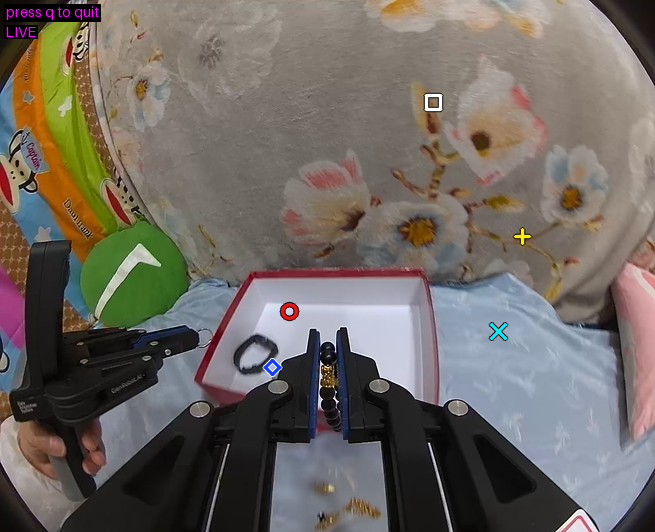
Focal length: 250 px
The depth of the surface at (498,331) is 37.7 centimetres.
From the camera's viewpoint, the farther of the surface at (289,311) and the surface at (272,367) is the surface at (289,311).
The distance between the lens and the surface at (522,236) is 36.3 centimetres.
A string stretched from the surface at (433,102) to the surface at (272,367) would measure 48.6 centimetres.
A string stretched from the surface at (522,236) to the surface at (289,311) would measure 47.9 centimetres.
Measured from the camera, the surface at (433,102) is 27.2 centimetres away.
